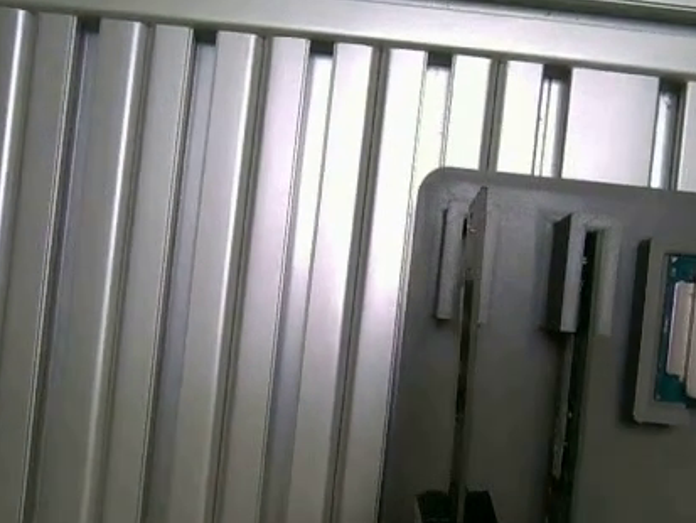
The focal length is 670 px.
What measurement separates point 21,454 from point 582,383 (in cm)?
18.7

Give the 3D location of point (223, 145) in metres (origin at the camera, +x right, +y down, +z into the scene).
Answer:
(-0.042, -0.039, 0.233)

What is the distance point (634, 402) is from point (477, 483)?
0.183 ft

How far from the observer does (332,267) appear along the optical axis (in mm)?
226

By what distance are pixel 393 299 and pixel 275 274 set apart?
4.1 centimetres

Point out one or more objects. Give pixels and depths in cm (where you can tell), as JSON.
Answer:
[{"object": "tray", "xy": [671, 512], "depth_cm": 20.2}, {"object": "ram", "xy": [464, 377]}]

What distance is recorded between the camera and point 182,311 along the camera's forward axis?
23.1cm

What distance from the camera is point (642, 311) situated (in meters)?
0.20

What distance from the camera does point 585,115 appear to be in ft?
0.73

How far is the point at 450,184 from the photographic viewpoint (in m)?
0.22

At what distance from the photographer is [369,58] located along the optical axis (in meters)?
0.23

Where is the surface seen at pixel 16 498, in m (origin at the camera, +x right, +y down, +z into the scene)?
(-0.113, 0.081, 0.227)

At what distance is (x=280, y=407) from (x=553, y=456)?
9.2 centimetres

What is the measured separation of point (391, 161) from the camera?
8.97 inches

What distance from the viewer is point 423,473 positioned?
0.21 meters
